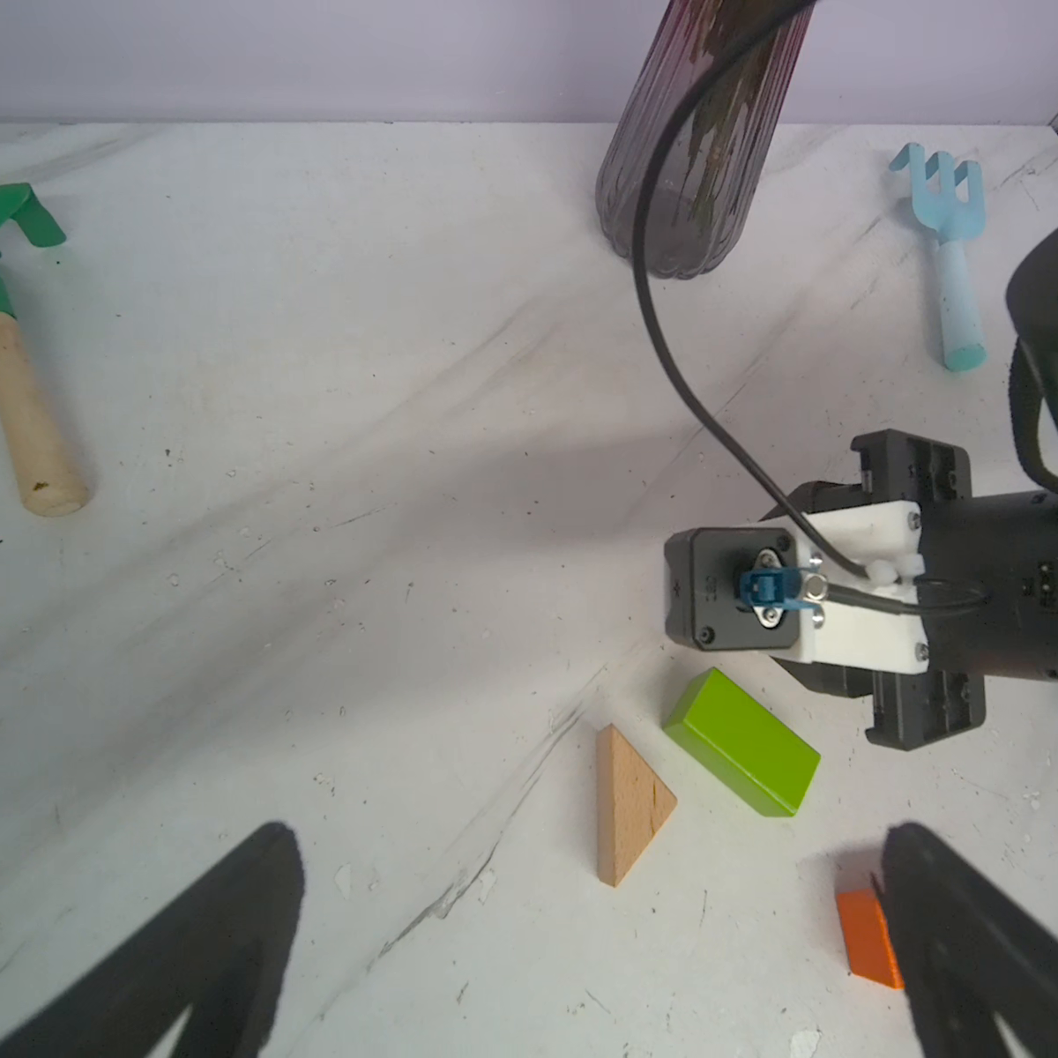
I'd like to know the width of the green block near (721, 725). (in inches)
=> 1.4 inches
i need the depth for the orange block near (856, 905)
(in inches)
=> 10.4 inches
